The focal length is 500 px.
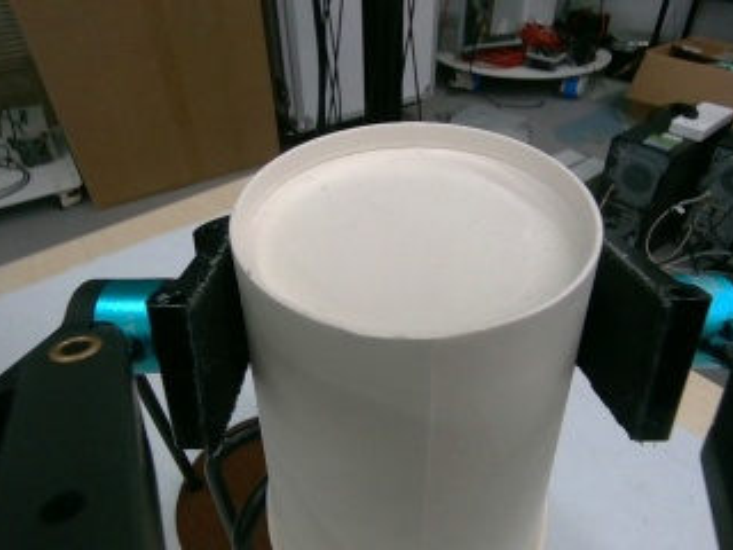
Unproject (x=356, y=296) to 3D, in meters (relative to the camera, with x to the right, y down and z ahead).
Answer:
(-0.002, 0.003, 0.074)

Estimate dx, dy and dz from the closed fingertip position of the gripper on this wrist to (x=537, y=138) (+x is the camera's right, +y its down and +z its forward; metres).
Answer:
(0.774, -0.632, 2.166)

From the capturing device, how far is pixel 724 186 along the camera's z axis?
1.39 meters

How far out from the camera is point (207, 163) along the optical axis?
191.9 cm

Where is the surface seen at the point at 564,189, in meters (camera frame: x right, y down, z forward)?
(0.036, -0.016, 0.090)

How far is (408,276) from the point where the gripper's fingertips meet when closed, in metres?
0.04

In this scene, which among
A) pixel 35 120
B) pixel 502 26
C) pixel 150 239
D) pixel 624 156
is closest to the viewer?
pixel 150 239

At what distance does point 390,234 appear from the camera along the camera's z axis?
0.278 feet

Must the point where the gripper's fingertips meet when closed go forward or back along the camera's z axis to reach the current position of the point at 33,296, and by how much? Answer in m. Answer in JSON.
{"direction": "forward", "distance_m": 0.330}

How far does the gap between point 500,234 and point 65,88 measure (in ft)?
6.16

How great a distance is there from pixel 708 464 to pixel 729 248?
1.71 metres

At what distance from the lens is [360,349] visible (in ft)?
0.22

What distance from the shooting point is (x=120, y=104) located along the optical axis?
166.4cm

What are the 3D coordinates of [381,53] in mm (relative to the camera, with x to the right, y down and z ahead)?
(39, -572, 1284)

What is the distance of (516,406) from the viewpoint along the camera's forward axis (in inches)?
3.03

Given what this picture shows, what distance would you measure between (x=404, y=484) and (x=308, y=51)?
6.575 feet

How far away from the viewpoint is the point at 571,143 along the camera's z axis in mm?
2223

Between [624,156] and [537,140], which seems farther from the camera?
[537,140]

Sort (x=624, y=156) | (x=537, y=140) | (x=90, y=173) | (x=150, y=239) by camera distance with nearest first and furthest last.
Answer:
(x=150, y=239) → (x=624, y=156) → (x=90, y=173) → (x=537, y=140)

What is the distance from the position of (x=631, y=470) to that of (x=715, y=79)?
2310 mm

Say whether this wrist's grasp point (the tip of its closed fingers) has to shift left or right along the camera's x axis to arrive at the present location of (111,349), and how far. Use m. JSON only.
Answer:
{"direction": "left", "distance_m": 0.044}

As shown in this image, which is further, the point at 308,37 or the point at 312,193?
the point at 308,37

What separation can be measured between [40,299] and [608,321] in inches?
19.03

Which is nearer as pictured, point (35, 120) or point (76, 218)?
point (76, 218)

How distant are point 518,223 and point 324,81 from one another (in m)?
1.22

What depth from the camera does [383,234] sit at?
8.5cm

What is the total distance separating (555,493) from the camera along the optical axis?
28.9cm
